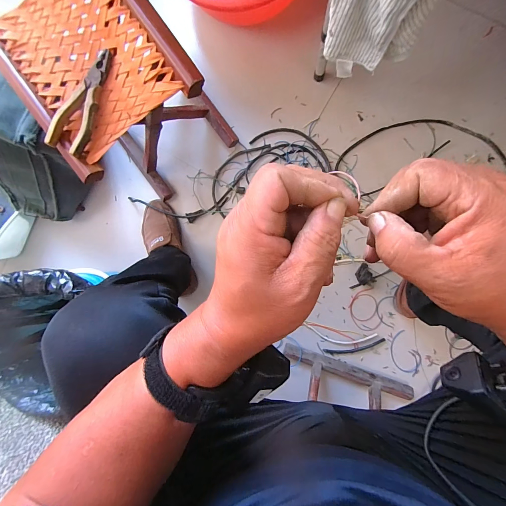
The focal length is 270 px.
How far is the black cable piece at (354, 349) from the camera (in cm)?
68.1
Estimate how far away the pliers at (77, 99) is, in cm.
42.0
